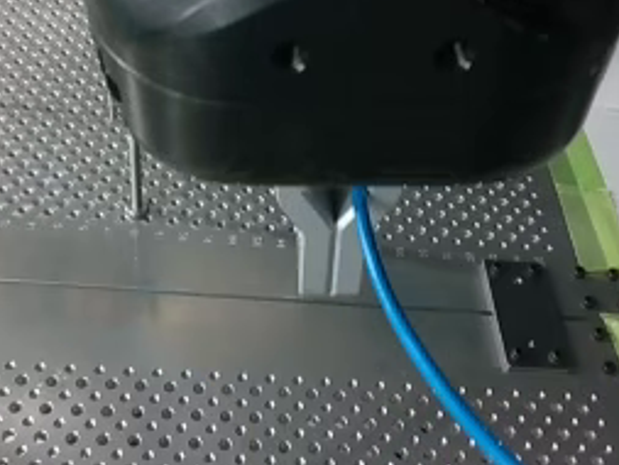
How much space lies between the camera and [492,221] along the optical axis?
0.662m

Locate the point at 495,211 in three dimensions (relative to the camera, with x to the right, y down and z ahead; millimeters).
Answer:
(164, -19, 670)

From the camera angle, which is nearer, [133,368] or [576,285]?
[133,368]

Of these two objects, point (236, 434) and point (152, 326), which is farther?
point (152, 326)

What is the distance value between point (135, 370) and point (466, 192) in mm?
336

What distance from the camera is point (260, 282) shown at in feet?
1.904

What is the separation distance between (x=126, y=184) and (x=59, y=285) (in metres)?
0.111

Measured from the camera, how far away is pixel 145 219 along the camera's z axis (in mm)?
602

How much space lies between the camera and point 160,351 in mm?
529

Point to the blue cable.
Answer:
(412,346)

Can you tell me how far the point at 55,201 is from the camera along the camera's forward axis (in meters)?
0.598

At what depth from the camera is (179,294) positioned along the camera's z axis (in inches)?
22.11

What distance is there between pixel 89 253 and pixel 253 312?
13.7cm

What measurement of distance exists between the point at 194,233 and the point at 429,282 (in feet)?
0.638

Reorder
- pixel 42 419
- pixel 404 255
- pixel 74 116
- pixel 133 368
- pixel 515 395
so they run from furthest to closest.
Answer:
pixel 74 116, pixel 404 255, pixel 515 395, pixel 133 368, pixel 42 419

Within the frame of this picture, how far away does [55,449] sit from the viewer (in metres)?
0.474

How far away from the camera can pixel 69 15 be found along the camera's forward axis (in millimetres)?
751

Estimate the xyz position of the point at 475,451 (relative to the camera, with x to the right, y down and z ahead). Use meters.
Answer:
(0.114, 0.150, 0.520)
